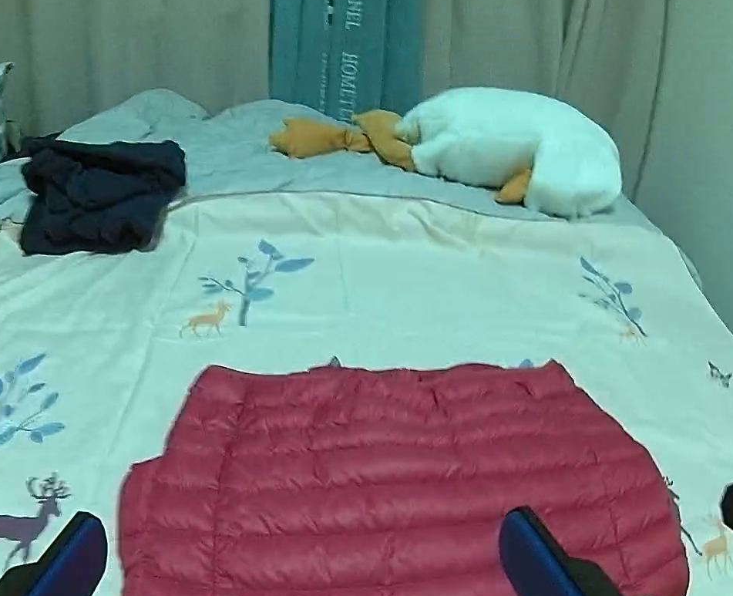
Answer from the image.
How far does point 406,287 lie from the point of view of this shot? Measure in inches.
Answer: 27.1 in, roughly.
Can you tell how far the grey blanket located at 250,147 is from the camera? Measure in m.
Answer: Estimated at 1.062 m.
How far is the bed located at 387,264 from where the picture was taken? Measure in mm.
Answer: The depth is 742 mm.
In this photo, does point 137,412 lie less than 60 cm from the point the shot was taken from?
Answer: Yep
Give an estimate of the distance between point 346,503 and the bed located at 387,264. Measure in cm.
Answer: It comes to 49.8 cm.
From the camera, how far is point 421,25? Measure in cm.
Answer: Roughly 127.3 cm.
